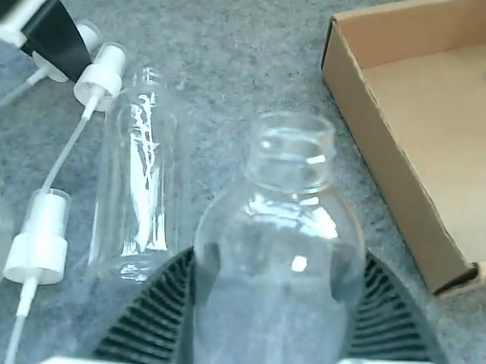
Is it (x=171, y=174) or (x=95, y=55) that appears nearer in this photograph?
(x=171, y=174)

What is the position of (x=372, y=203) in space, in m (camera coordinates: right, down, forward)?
(0.067, 0.011, 0.197)

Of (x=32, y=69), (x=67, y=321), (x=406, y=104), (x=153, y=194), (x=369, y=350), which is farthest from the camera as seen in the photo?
(x=32, y=69)

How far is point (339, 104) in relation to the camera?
0.735 ft

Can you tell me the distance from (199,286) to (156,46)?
0.642 ft

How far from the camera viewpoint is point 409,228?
0.18 m

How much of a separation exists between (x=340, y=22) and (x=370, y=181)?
88 mm

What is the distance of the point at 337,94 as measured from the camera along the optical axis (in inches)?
8.74

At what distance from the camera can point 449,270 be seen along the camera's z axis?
5.96 inches

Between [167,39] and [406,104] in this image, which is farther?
[167,39]

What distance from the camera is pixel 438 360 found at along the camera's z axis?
7.7cm

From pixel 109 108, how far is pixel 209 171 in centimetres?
7.7

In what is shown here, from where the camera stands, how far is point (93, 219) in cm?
19.8

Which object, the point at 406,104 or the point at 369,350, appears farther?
the point at 406,104

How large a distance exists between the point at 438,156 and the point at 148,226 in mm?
159

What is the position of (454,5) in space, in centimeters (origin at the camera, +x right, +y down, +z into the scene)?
(12.3, -10.3, 21.8)

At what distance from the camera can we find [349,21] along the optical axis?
207 mm

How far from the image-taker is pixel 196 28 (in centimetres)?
27.0

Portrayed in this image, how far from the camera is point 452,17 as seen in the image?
8.88 inches

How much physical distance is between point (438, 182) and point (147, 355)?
0.570ft

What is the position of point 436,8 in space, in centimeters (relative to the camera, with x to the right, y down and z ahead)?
(11.2, -10.1, 21.7)

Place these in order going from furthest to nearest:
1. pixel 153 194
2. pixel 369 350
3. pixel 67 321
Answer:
1. pixel 153 194
2. pixel 67 321
3. pixel 369 350

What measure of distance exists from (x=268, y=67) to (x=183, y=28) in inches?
2.74
